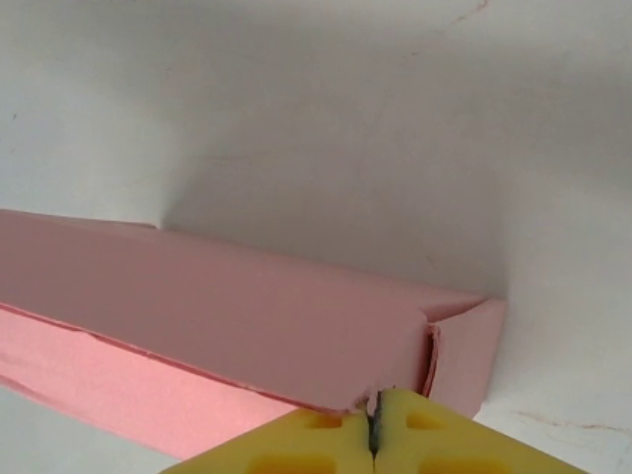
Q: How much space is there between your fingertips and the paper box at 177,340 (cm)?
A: 3.8 cm
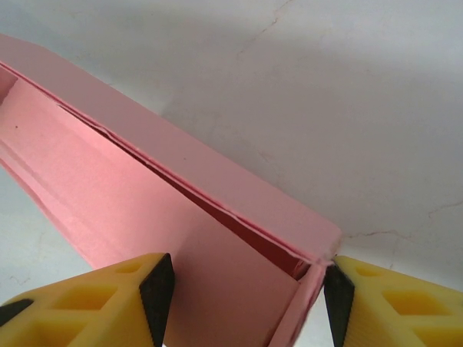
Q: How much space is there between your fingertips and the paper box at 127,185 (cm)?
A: 5.3 cm
